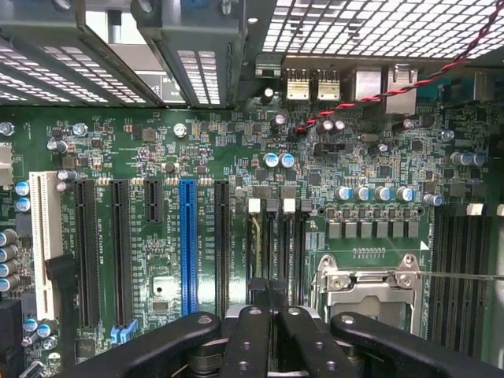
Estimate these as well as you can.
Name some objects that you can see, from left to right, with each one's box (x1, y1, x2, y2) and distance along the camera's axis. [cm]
1. cylindrical capacitor: [14, 181, 30, 196], 17.5 cm
2. white PCI slot: [29, 172, 63, 320], 17.3 cm
3. cylindrical capacitor: [37, 320, 58, 339], 18.4 cm
4. cylindrical capacitor: [46, 139, 69, 153], 17.2 cm
5. black RAM slot: [74, 180, 99, 328], 18.1 cm
6. black PCIe slot: [109, 180, 133, 327], 18.5 cm
7. black RAM slot: [144, 179, 163, 224], 18.3 cm
8. blue PCIe slot: [180, 180, 197, 316], 18.3 cm
9. black PCIe slot: [214, 180, 231, 318], 19.0 cm
10. cylindrical capacitor: [280, 154, 295, 169], 18.6 cm
11. cylindrical capacitor: [335, 186, 350, 201], 19.0 cm
12. cylindrical capacitor: [354, 187, 370, 201], 19.1 cm
13. cylindrical capacitor: [374, 187, 391, 201], 19.1 cm
14. cylindrical capacitor: [396, 187, 414, 202], 19.3 cm
15. cylindrical capacitor: [424, 194, 443, 206], 19.8 cm
16. cylindrical capacitor: [450, 152, 472, 166], 19.6 cm

